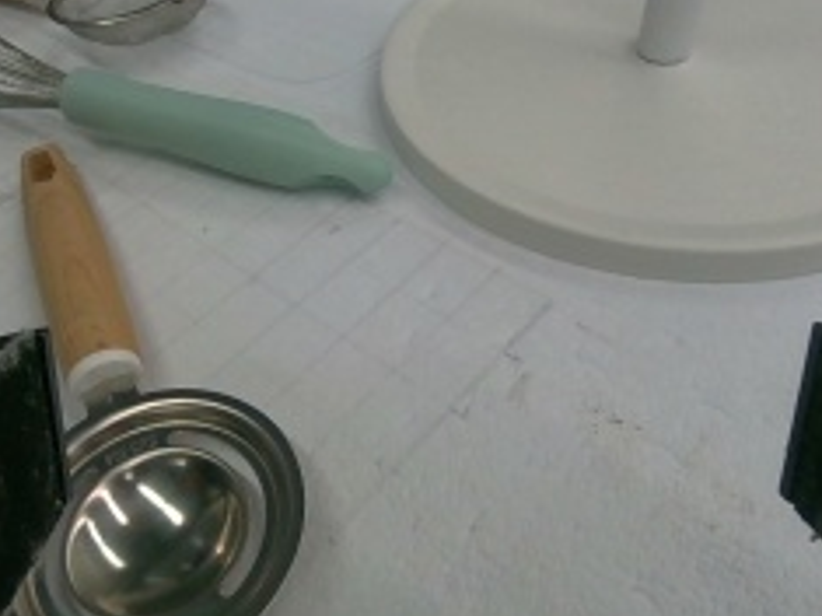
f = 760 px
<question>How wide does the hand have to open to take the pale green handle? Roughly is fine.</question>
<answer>2 cm</answer>
